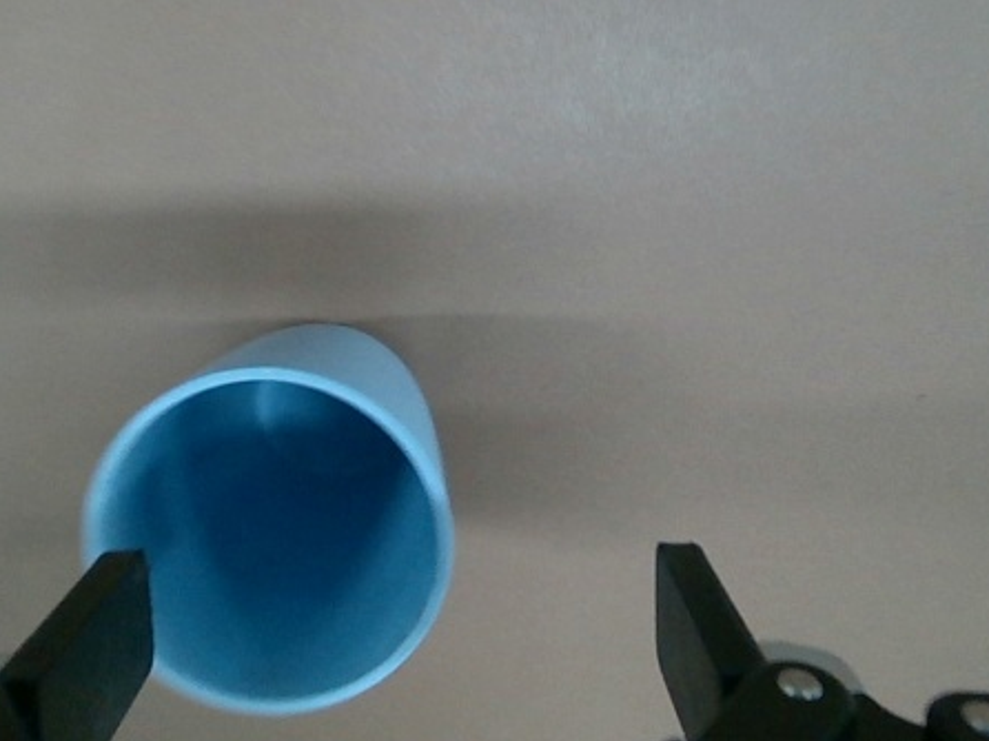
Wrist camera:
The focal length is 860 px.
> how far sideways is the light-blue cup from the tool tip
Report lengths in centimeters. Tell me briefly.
Looks like 4.3 cm to the left.
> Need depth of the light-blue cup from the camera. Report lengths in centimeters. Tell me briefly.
Roughly 26.3 cm from the viewpoint.
